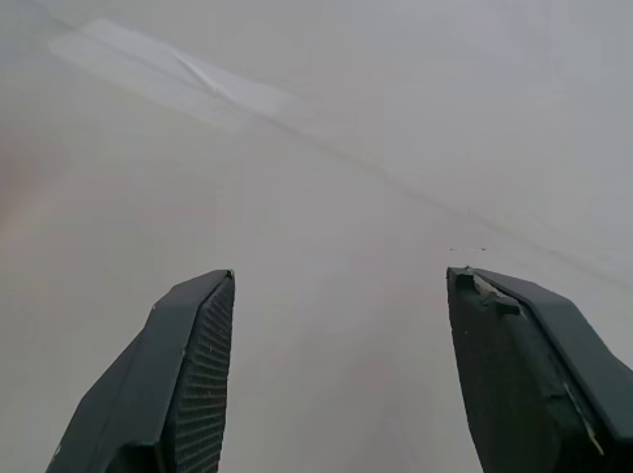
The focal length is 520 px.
How far does the camera sit from pixel (x=304, y=190)? Give it in centimetres. Roughly is fine. Don't use digits.
Twenty-nine centimetres

How far does the camera sit from pixel (x=616, y=252)? Give it in centimetres. Roughly is fine. Don't use digits.
Twenty-eight centimetres

How far does the camera sit from pixel (x=559, y=256)? Give it in centimetres. Roughly is fine. Don't use digits.
Twenty-eight centimetres

